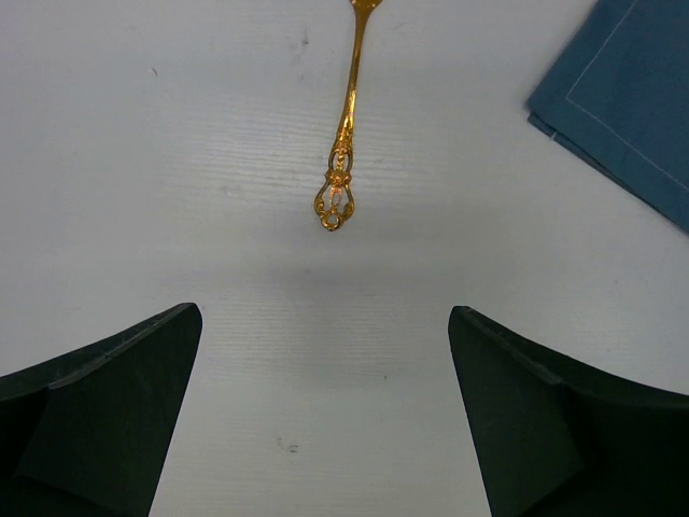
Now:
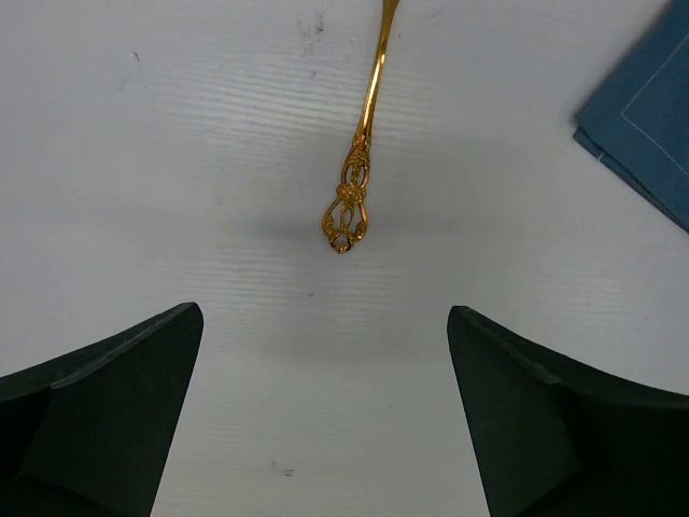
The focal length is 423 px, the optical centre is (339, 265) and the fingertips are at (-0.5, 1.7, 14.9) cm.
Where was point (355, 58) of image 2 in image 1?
[336, 63]
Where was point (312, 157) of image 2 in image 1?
[303, 148]
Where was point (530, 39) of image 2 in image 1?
[482, 40]
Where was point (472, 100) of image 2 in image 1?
[437, 94]
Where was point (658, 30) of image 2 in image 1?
[588, 27]
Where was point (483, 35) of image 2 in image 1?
[442, 38]
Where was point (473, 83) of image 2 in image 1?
[437, 79]
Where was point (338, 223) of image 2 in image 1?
[328, 204]
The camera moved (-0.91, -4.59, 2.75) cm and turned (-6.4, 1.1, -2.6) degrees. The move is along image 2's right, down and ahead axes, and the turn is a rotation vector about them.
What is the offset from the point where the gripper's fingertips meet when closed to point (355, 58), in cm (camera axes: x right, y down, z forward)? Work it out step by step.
Match in image 1: (336, 63)
Lens distortion: small
Without the rotation = (336, 63) rotated by (6.4, -1.1, 2.6) degrees = (338, 1)
Shift in y = 1 - 58 = -57 px
Pixels from centre = 1 - 265 = -264 px
Depth = (focal length · move down - pixels from centre · move ahead) / shift = (423 · (-4.59) - (-264) · 2.75) / (-57) = (-1941.57 - (-726)) / (-57) = -1215.57 / (-57) = 21.3 cm
Right of the camera = (x - centre x) · depth / focal length = (355 - 339) · 21.3 / 423 = 0.8 cm
Down from the camera = (y - centre y) · depth / focal length = (58 - 265) · 21.3 / 423 = -10.4 cm
From the fingertips = (right, down, depth) - fingertips = (0.8, -10.4, 21.3) - (-0.5, 1.7, 14.9) = (1.3, -12.1, 6.4) cm
Between the fingers? no
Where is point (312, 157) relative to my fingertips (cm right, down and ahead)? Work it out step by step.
Match in image 1: (303, 148)
Lens distortion: small
Without the rotation = (303, 148) rotated by (6.4, -1.1, 2.6) degrees = (300, 93)
Shift in y = 93 - 157 = -64 px
Pixels from centre = 93 - 265 = -172 px
Depth = (focal length · move down - pixels from centre · move ahead) / shift = (423 · (-4.59) - (-172) · 2.75) / (-64) = (-1941.57 - (-473)) / (-64) = -1468.57 / (-64) = 22.9 cm
Right of the camera = (x - centre x) · depth / focal length = (312 - 339) · 22.9 / 423 = -1.5 cm
Down from the camera = (y - centre y) · depth / focal length = (157 - 265) · 22.9 / 423 = -5.8 cm
From the fingertips = (right, down, depth) - fingertips = (-1.5, -5.8, 22.9) - (-0.5, 1.7, 14.9) = (-1.0, -7.5, 8.0) cm
Between the fingers? no
